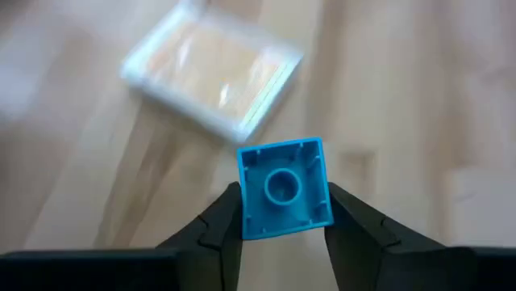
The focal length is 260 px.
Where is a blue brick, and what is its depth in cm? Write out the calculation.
Position in the image: (282, 168)
Opposite edges: (242, 194), (326, 182)
Span in the image = sqrt((326 - 242)^2 + (194 - 182)^2) = 85 px
Real span ≈ 2.9 cm
Depth = focal length * real span / span in the image = 260 * 2.9 / 85 = 8.9 cm
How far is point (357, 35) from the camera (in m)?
0.189
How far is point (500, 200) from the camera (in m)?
0.144
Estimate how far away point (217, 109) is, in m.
0.144
